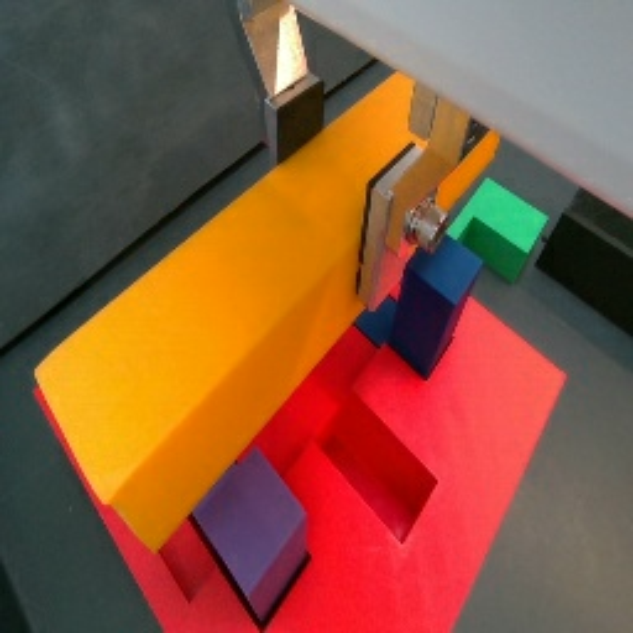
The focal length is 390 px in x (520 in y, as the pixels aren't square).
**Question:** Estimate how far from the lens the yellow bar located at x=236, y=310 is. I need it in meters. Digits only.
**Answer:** 0.105

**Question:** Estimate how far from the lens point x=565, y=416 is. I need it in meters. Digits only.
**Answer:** 0.284

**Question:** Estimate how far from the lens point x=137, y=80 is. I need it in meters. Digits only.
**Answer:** 0.344

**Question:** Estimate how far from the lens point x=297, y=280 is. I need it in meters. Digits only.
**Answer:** 0.112

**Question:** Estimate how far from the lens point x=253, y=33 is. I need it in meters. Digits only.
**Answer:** 0.115

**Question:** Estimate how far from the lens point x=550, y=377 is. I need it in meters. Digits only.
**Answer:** 0.237

